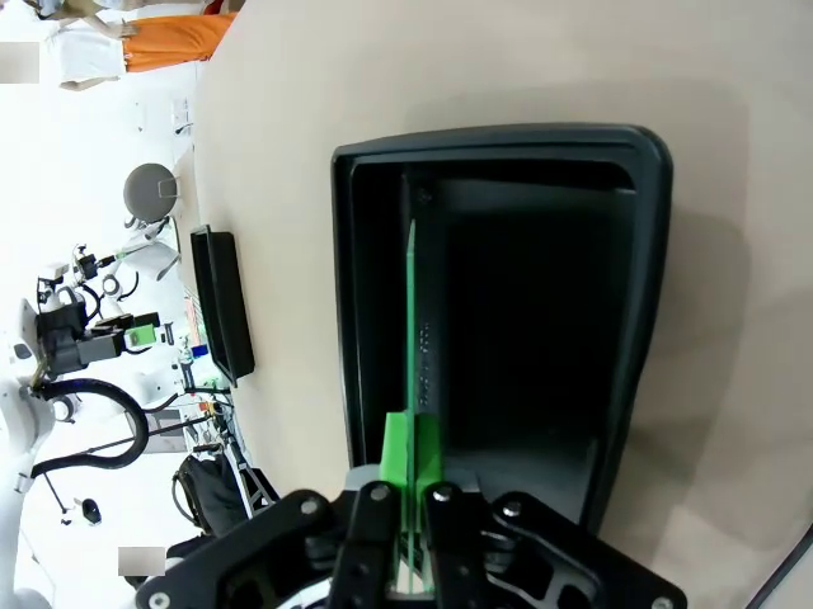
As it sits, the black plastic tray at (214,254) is 0.034 m tall.
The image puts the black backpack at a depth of 1.630 m.
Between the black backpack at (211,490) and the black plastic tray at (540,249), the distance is 1.848 m.
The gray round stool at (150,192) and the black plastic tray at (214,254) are 1.505 m apart.
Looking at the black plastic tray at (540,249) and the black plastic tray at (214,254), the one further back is the black plastic tray at (214,254).
